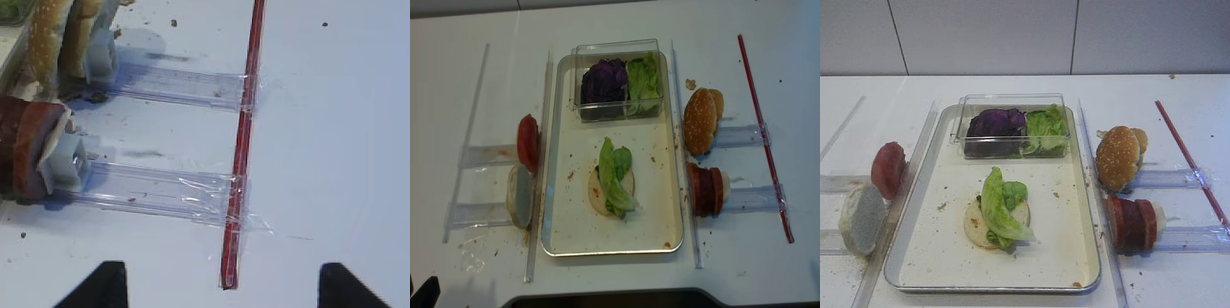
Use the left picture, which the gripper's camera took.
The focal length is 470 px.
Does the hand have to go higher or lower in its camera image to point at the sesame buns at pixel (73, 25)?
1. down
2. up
2.
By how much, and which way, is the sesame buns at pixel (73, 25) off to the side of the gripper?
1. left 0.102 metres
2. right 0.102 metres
1.
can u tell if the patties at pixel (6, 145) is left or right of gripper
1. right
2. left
2.
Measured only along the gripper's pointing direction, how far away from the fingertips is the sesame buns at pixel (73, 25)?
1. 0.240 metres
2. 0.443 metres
1.
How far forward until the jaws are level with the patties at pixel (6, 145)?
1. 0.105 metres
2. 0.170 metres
2.
